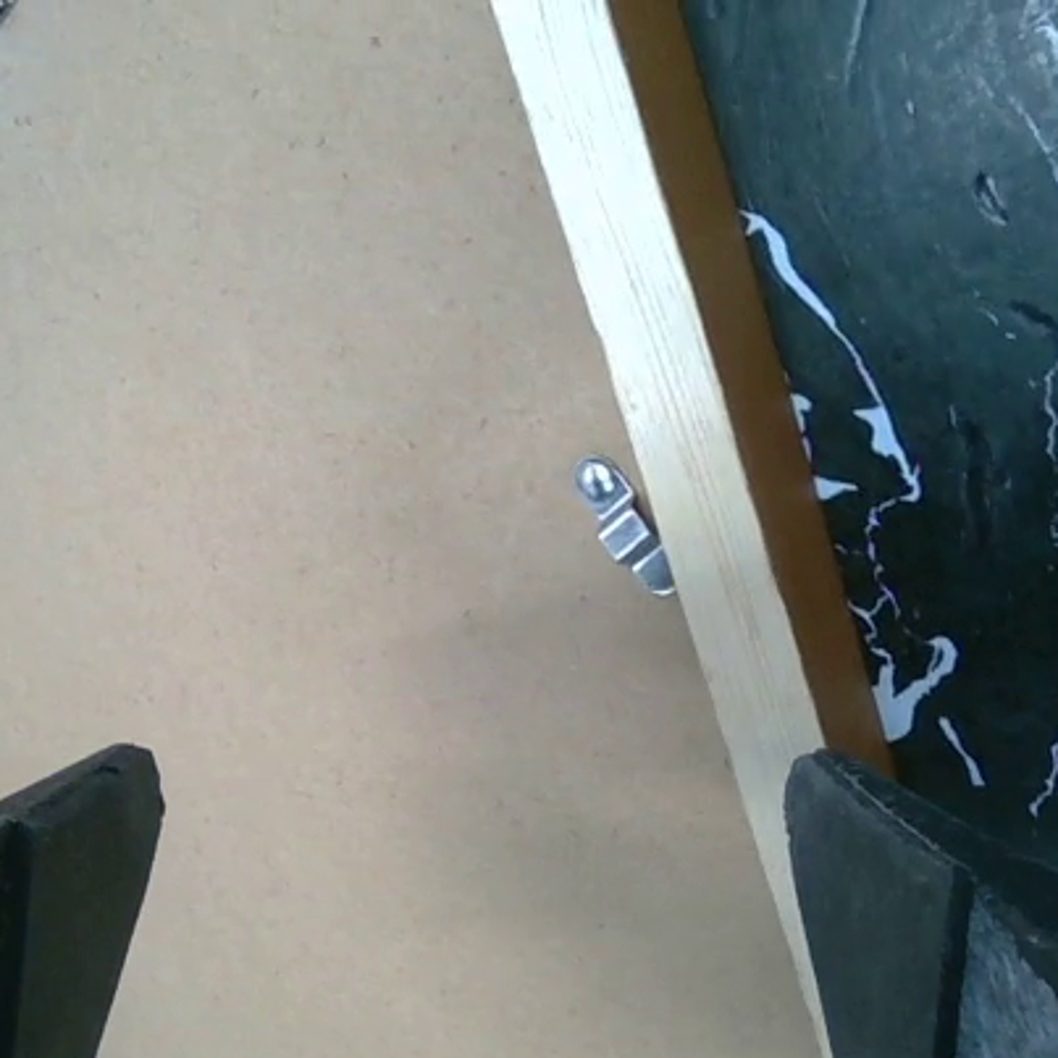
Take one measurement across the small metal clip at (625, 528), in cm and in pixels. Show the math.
Actual size ≈ 2.3 cm
Edges: (589, 457), (659, 596)
Size in pixels = √((659 − 589)² + (596 − 457)²) = 156 px
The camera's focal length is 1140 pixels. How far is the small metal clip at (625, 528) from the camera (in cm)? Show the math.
Distance from the camera = focal length × actual size / size in pixels = 1140 × 2.3 / 156 = 16.8 cm
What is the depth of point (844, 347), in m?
0.150
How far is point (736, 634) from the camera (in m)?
0.159
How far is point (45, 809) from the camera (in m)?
0.118
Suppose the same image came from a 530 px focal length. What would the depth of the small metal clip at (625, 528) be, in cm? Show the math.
Distance from the camera = focal length × actual size / size in pixels = 530 × 2.3 / 156 = 7.8 cm
